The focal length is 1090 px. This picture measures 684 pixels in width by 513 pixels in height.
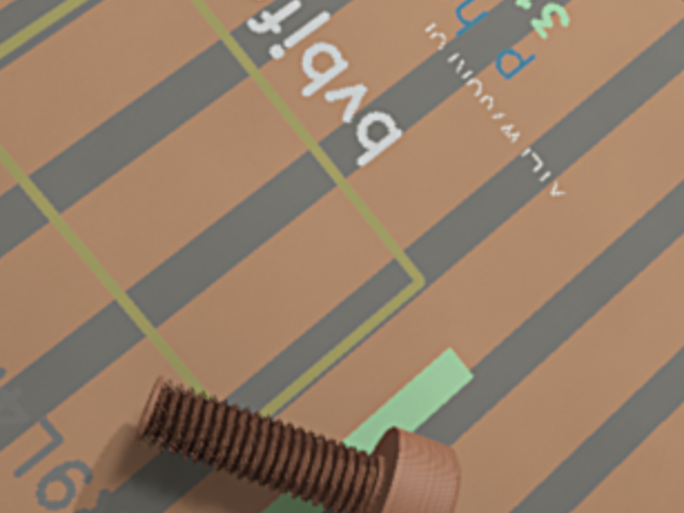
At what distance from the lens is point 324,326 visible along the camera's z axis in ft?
0.871

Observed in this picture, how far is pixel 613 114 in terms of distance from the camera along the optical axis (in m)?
0.287

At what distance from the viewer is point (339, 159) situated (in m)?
0.271

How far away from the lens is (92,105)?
260mm

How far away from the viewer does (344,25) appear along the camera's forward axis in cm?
27.5

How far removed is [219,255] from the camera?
0.861ft

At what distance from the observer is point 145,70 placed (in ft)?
0.865
